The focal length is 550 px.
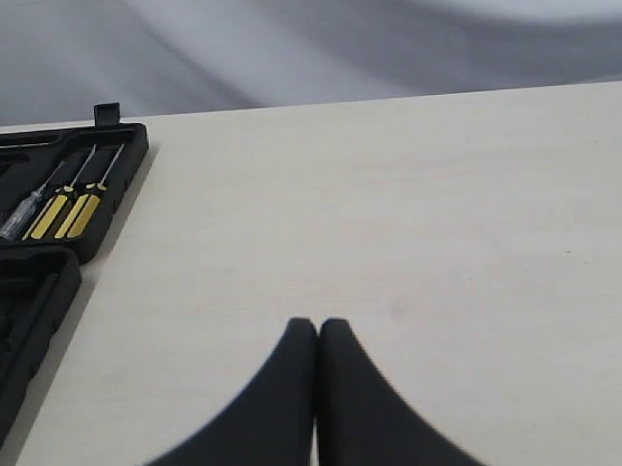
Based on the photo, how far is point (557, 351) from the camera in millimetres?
332

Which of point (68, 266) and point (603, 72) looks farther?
point (603, 72)

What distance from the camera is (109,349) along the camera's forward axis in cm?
35.9

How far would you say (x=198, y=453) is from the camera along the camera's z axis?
0.07 m

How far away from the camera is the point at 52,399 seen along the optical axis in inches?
13.03

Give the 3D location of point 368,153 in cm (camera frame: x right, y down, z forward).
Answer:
(5.6, -7.7, 53.6)

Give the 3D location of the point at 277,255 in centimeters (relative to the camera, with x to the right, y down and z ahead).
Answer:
(-2.5, 1.7, 42.0)

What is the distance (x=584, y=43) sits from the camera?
2.566 ft

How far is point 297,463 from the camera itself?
6.4 centimetres

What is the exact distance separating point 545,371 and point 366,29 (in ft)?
1.88

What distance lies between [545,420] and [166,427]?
20.5 cm

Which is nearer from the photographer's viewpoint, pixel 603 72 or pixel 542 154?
pixel 542 154

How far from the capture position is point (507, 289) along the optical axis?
0.38 metres

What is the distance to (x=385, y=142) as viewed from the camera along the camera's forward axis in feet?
1.81

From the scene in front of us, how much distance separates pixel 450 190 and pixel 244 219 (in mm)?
178

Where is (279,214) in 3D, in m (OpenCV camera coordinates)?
(-0.027, -0.016, 0.463)

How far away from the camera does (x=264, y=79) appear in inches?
31.42

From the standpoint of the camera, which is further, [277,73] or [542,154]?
[277,73]

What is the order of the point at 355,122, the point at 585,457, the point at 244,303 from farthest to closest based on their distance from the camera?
the point at 355,122 > the point at 244,303 > the point at 585,457

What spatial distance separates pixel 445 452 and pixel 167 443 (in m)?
0.26

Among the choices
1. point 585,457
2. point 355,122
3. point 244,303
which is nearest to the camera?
point 585,457

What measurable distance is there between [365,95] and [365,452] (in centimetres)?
78.8

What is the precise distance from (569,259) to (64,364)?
0.35 meters
